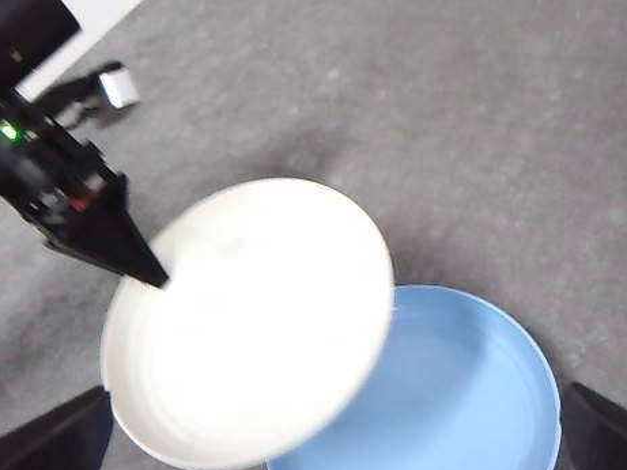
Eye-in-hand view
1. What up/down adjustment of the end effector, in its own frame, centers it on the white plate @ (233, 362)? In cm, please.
down 13.4
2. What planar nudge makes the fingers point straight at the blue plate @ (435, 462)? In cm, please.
right 6.6, down 20.2
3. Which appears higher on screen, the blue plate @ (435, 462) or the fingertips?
the fingertips
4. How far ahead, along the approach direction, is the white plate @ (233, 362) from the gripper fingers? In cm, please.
24.0
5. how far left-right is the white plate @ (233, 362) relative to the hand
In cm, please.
left 6.7
